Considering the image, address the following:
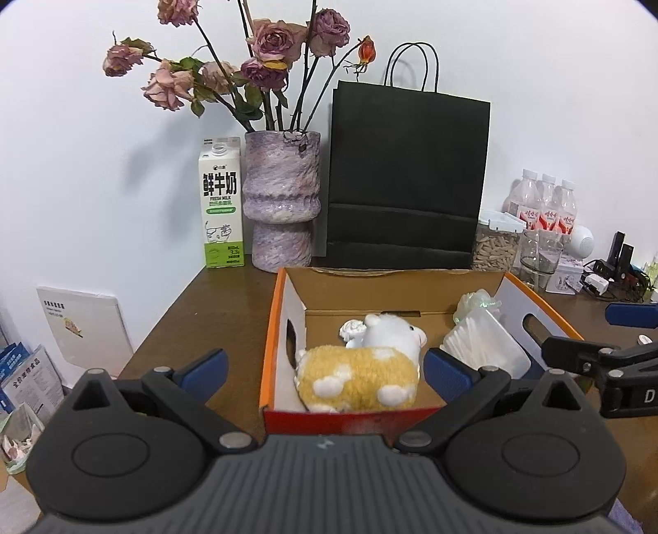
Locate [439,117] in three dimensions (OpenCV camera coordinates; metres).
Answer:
(0.178, -0.249, 0.416)

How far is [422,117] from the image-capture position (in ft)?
1.379

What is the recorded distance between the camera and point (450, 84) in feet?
1.572

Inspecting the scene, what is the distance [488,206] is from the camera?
0.580 metres

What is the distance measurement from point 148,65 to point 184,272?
0.498 m

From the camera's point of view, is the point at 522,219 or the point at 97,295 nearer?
the point at 522,219

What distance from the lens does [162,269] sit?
67.1cm

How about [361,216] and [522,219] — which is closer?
[361,216]

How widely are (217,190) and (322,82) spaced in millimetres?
278

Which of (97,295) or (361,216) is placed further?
(97,295)

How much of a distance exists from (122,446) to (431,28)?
0.689 meters

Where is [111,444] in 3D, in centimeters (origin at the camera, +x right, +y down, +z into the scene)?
(-4.7, 3.7, 4.7)

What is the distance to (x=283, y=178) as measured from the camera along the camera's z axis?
1.486 ft

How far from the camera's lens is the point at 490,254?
0.509m

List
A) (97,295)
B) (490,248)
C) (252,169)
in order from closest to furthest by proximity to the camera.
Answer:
(252,169) → (490,248) → (97,295)

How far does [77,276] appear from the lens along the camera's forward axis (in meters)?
0.692

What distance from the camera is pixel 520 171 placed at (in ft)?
1.773

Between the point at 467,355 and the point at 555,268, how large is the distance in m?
0.365

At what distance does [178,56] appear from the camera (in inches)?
18.20

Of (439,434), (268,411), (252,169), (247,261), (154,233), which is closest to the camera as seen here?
(439,434)

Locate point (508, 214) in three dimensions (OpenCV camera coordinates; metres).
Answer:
(0.378, -0.127, 0.552)

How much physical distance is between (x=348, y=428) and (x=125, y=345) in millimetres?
868

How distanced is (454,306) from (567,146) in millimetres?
510
